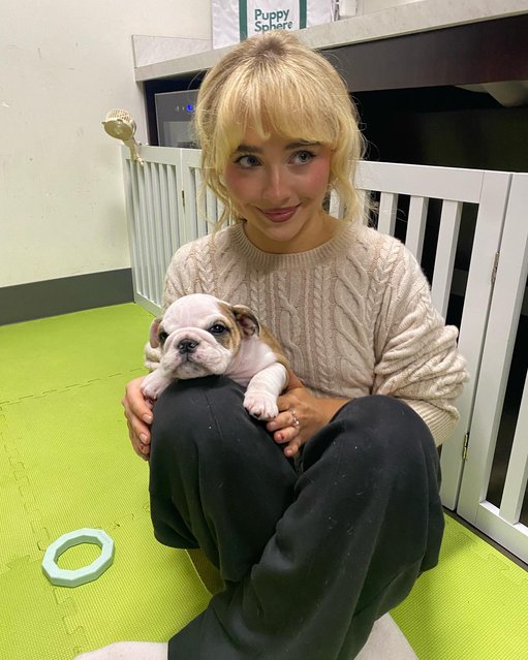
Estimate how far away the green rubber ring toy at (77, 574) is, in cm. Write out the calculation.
Opposite edges: (42, 558), (113, 557)
True size ≈ 13.5 cm
Size in pixels = sqrt((113 - 42)^2 + (558 - 557)^2) = 71 px
Focal length ≈ 520 px
Distance = focal length * true size / size in pixels = 520 * 13.5 / 71 = 98.9 cm
